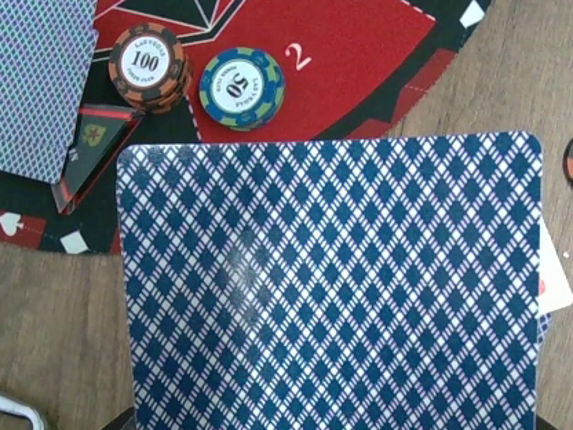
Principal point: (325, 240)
Report the vector from the camera to the blue-green chip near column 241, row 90 as three numbers in millimetres, with axes x right, y down, z forward. Answer: -41, -74, 266
